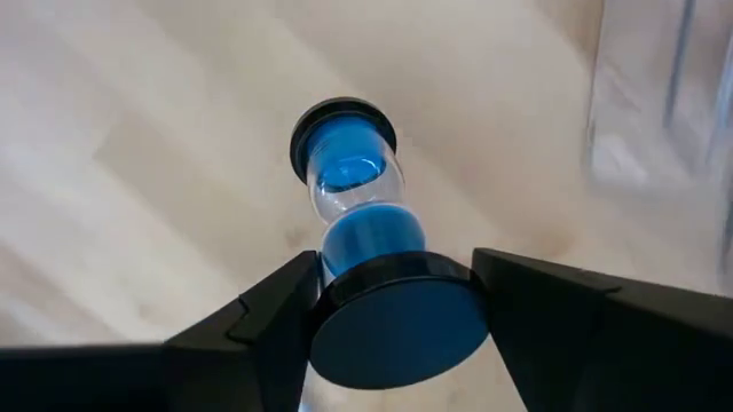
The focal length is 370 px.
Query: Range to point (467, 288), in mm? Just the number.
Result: 84
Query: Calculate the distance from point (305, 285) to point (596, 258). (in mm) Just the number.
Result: 198
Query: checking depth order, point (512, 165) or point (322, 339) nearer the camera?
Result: point (322, 339)
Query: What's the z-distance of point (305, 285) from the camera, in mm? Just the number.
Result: 86
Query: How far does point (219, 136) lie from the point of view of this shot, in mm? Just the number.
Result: 216
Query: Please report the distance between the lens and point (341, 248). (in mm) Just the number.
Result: 96
